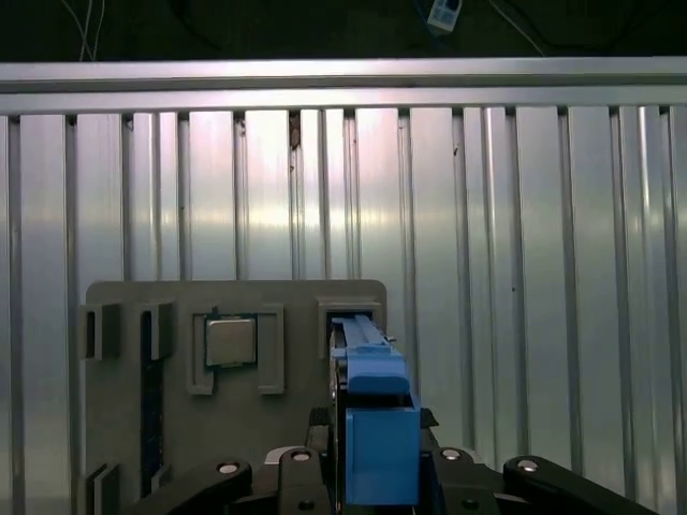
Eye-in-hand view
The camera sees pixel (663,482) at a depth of 31.1 cm.
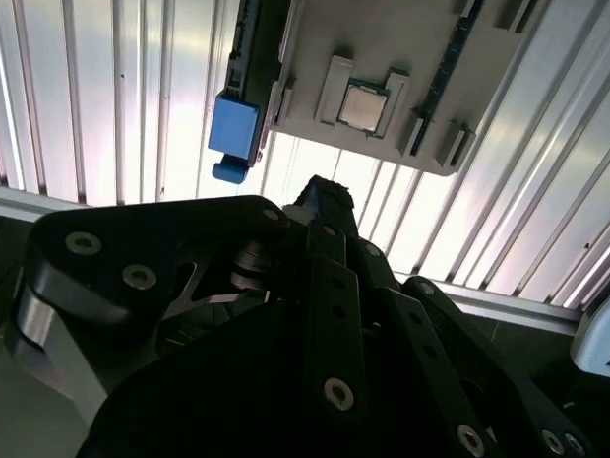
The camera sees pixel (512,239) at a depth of 40.5 cm.
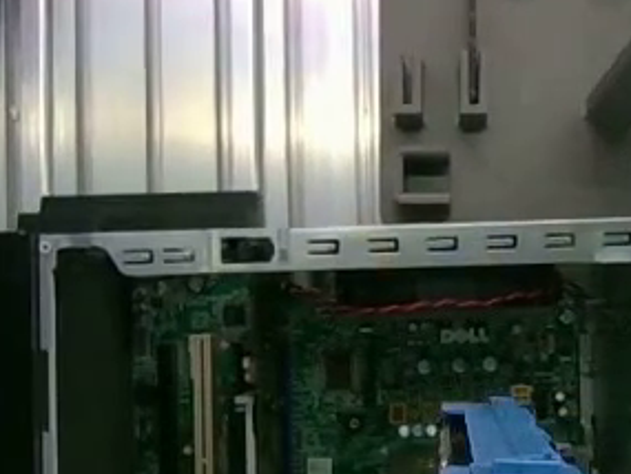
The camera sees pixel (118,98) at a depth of 53.4 cm.
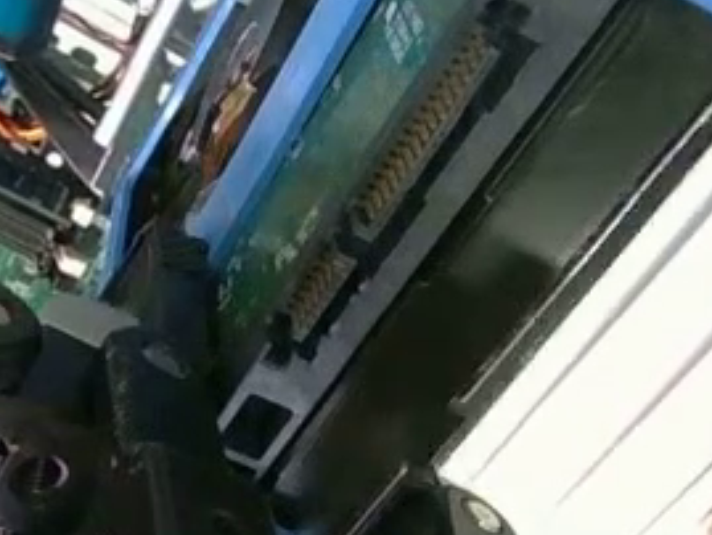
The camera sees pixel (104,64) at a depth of 37.0 cm.
